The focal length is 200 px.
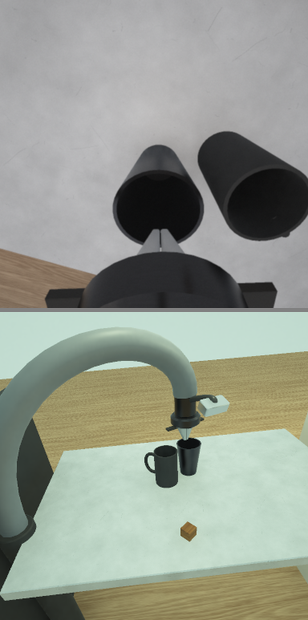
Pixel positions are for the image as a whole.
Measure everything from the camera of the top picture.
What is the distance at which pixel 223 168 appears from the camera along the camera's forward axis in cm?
16.2

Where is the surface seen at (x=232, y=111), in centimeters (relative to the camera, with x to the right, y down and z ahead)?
(9.0, -4.9, 22.3)

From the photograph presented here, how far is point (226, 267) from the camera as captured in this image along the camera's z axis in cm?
30.1

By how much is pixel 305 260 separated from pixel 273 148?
0.655ft

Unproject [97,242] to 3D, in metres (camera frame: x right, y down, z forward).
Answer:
(-0.081, 0.129, 0.290)

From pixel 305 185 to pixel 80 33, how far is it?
0.799ft

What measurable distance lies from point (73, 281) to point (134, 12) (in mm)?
1375

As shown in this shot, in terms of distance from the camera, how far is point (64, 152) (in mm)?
245

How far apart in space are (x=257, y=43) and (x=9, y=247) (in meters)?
0.420

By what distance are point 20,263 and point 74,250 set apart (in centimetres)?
112.2

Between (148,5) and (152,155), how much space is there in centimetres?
14.7

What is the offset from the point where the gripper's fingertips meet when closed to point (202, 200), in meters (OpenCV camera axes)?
(0.032, -0.026, -0.004)

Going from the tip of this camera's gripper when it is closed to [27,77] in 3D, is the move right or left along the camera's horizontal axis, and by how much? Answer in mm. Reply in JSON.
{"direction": "left", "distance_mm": 142}

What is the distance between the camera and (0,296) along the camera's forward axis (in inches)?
47.29

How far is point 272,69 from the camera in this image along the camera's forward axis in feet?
0.680

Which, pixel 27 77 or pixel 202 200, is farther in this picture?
pixel 27 77

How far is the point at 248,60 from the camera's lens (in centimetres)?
20.5

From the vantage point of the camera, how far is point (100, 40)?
0.204 metres

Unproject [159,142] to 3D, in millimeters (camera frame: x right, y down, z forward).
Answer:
(8, -13, 238)

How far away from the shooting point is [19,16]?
7.83 inches

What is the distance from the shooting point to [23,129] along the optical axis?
0.777ft
